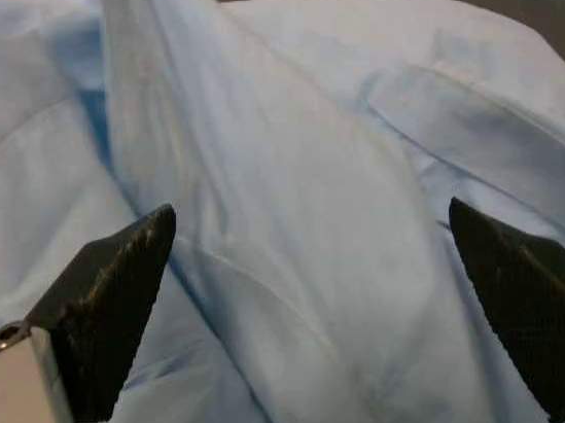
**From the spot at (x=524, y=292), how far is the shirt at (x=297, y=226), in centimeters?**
It's about 8.4 centimeters.

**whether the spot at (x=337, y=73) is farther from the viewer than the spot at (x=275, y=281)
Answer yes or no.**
Yes

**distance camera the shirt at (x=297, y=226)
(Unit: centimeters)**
The shirt at (x=297, y=226) sits about 14.7 centimeters away.

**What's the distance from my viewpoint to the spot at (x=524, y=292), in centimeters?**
8.5 centimeters.

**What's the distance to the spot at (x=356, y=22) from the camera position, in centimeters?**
Roughly 20.7 centimeters from the viewpoint.

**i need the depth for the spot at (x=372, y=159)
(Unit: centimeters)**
It's 15.1 centimeters away.

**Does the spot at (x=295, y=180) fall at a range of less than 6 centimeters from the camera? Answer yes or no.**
No

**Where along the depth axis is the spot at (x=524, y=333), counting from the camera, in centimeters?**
It's roughly 8.6 centimeters from the lens.

